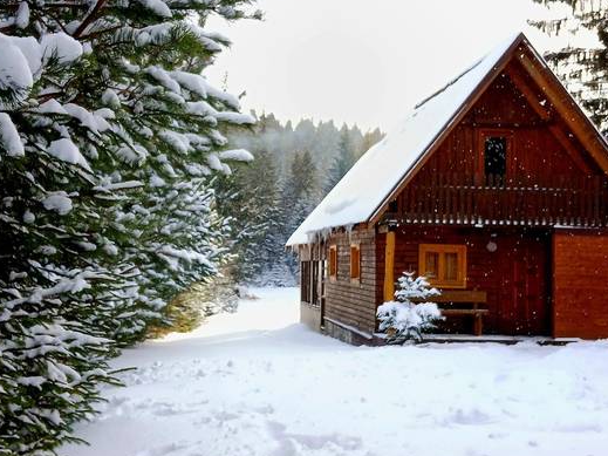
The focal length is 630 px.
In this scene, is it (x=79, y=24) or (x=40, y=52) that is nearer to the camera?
(x=40, y=52)

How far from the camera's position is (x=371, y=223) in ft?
46.8

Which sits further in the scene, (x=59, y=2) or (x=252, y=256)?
(x=252, y=256)

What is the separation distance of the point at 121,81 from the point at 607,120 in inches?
841

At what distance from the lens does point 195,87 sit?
3982 millimetres

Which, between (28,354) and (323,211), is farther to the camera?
(323,211)

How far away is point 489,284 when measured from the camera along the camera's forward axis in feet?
54.4

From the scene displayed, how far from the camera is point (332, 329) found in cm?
2014

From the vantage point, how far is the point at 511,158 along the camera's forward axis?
627 inches

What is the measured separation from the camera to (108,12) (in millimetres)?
3500

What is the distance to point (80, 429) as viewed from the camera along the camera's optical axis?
22.2 ft

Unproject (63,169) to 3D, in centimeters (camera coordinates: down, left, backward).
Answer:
(-33, 136, -354)

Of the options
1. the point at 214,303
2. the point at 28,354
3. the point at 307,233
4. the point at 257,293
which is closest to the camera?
the point at 28,354

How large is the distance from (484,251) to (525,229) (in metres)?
1.17

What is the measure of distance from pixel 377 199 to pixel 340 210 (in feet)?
15.3

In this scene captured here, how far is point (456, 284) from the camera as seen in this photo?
16.4 meters

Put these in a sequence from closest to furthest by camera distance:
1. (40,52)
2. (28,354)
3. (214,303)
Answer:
(40,52) → (28,354) → (214,303)

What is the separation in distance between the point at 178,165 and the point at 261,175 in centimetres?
5746

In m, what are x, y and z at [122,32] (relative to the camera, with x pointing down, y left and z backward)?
(-1.13, 1.05, -3.60)

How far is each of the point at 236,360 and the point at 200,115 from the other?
9.24 m

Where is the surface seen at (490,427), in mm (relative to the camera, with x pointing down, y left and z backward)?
(2080, -1943, -6710)

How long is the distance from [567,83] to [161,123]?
21.3 m

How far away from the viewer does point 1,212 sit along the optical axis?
11.8 feet
